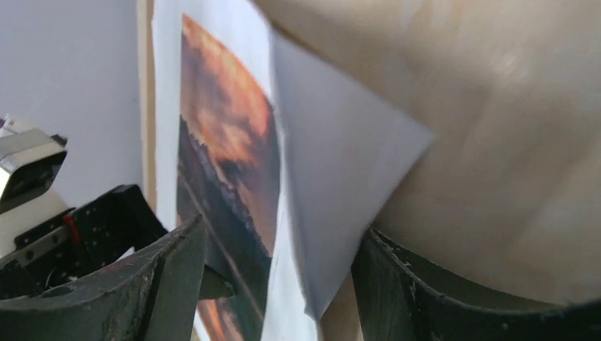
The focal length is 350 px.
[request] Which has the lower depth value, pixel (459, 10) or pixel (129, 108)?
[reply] pixel (459, 10)
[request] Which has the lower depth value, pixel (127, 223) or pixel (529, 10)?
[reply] pixel (529, 10)
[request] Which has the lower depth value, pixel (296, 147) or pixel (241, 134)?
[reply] pixel (296, 147)
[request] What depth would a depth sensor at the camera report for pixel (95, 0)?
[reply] 472 mm
